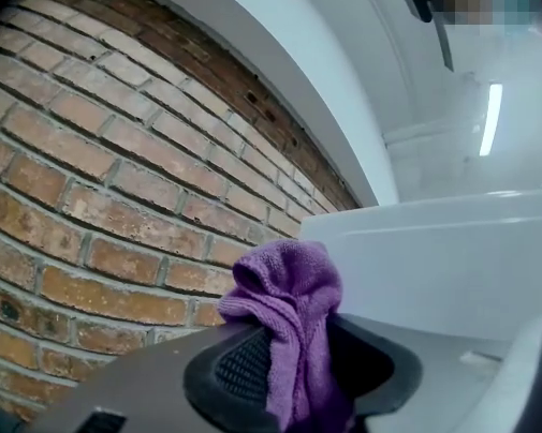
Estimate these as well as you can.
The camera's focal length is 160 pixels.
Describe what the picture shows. A dark gripper holds a crumpled purple cloth beside a smooth white surface, with a brick wall on the left and a lit tube light overhead.
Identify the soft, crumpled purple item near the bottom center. It is a purple cloth.
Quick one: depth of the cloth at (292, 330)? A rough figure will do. 71 mm
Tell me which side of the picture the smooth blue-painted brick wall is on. The bricks are bare reddish-brown, not painted blue; they're on the left.
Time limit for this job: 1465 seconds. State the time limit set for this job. 1465 seconds
